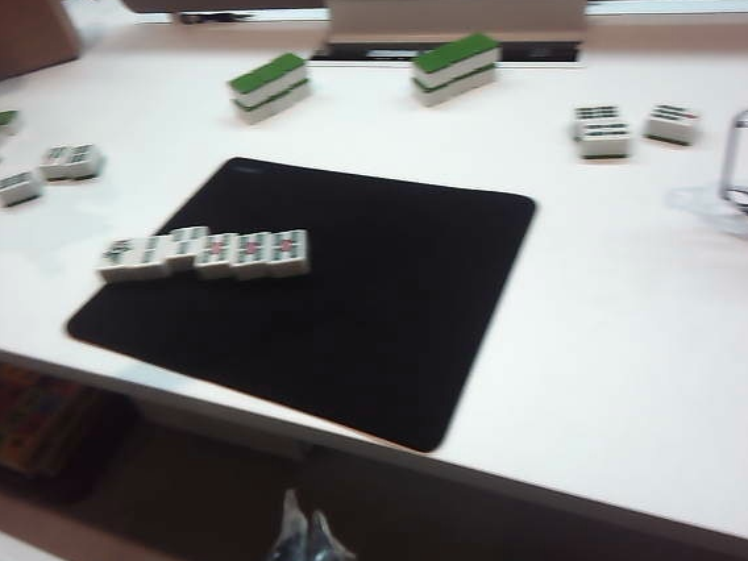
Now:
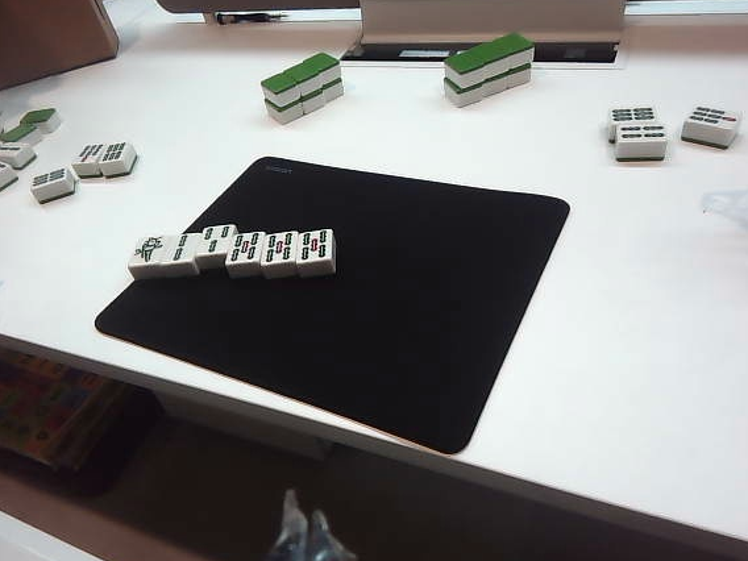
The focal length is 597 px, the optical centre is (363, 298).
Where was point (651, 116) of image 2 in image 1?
[614, 114]
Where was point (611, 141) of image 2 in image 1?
[577, 139]
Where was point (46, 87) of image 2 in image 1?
[8, 89]
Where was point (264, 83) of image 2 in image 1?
[230, 83]
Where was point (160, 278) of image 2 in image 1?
[128, 281]
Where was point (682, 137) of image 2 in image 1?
[645, 134]
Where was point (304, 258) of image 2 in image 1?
[276, 259]
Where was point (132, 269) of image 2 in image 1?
[99, 272]
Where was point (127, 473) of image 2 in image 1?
[100, 479]
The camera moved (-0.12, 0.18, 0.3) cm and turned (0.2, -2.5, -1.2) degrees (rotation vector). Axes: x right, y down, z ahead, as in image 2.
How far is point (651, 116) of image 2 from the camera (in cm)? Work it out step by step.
Match in image 1: (614, 114)
Lens distortion: small
With the camera's turn undone = (614, 114) rotated by (-0.2, 2.5, 1.2) degrees = (649, 118)
Parallax in x = 649 − 651 = -2 px, too small to triangulate
Depth ≈ 59.8 cm
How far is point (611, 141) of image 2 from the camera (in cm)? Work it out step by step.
Match in image 1: (577, 139)
Lens distortion: small
With the camera's turn undone = (577, 139) rotated by (-0.2, 2.5, 1.2) degrees = (610, 143)
Parallax in y = 143 − 141 = 2 px, too small to triangulate
Depth ≈ 61.5 cm
